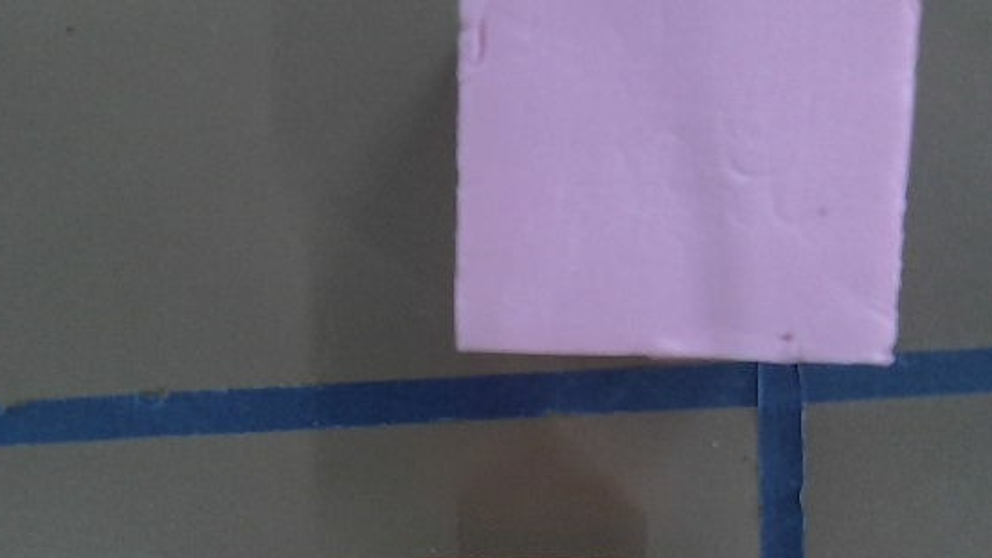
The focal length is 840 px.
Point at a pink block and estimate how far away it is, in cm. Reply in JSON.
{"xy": [688, 89], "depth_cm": 11.4}
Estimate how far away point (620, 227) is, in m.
0.116
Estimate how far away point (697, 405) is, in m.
0.179
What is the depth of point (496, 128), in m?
0.114
